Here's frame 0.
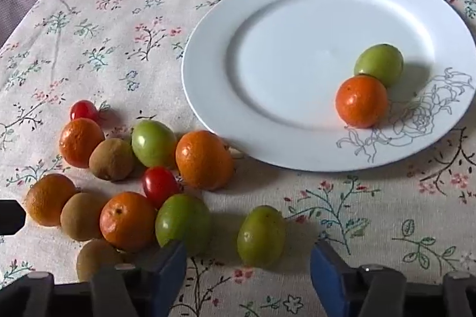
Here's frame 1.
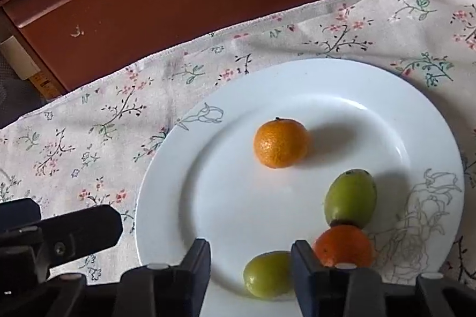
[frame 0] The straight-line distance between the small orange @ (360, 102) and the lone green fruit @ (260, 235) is 9 cm.
